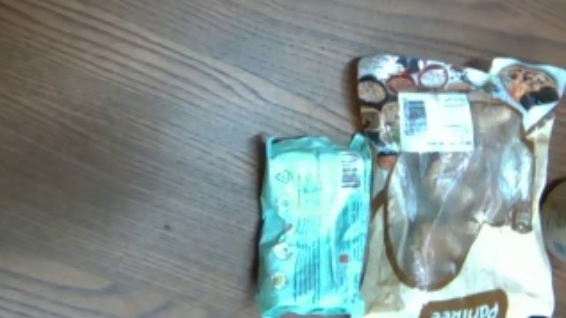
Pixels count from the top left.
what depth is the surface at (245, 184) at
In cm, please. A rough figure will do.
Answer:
40 cm.
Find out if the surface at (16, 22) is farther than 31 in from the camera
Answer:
No.
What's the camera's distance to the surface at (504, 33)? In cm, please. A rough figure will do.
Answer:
44 cm.
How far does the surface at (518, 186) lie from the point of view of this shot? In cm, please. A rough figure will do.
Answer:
43 cm.
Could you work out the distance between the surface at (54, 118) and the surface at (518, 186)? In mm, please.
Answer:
322 mm.
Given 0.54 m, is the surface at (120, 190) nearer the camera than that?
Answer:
Yes.
